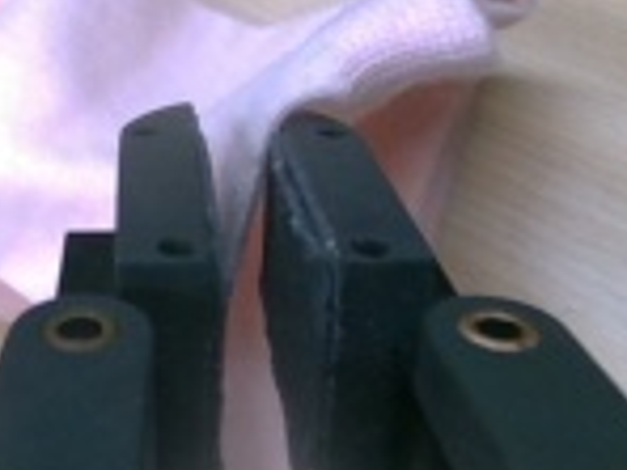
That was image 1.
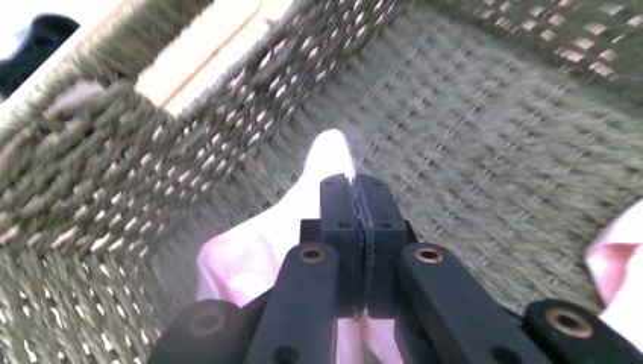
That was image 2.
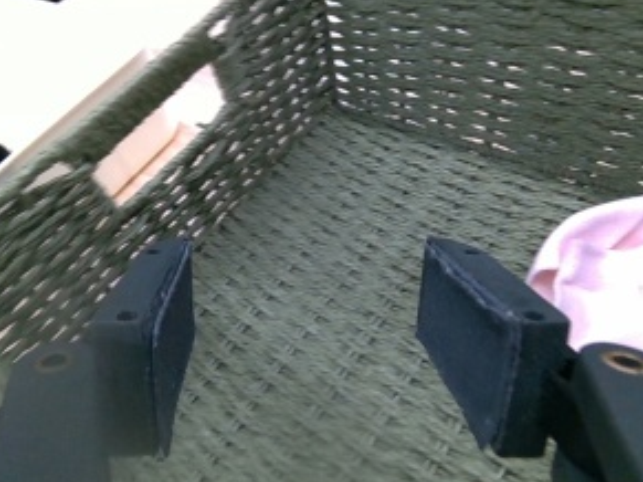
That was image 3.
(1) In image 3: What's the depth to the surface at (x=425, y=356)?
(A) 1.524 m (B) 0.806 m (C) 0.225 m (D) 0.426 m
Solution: (C)
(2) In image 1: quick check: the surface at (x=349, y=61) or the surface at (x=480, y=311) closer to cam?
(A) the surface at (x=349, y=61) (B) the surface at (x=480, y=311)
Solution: (B)
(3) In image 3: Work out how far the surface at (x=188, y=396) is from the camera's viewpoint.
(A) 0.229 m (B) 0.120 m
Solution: (A)
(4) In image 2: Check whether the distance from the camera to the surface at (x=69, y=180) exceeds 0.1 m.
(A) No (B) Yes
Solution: (B)
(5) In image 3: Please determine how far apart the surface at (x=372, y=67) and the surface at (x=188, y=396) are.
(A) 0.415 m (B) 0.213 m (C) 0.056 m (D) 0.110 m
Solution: (B)
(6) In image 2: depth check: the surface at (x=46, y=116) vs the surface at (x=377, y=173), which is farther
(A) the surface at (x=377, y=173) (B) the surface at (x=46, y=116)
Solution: (A)
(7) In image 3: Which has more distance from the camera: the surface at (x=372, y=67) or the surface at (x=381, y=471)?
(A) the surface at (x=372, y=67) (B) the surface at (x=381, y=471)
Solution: (A)
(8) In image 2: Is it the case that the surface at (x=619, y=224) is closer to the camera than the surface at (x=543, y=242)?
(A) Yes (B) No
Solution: (A)
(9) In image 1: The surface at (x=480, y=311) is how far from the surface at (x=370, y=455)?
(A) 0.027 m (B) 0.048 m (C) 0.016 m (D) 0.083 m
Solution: (C)
